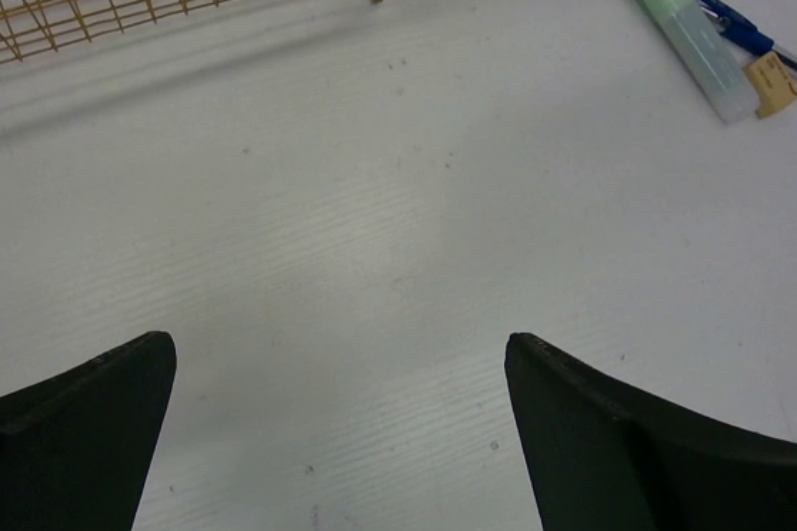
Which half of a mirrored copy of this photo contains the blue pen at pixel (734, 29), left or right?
Left.
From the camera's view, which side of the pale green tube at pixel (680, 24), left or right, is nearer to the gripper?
Left.
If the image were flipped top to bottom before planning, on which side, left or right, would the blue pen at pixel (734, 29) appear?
Right.
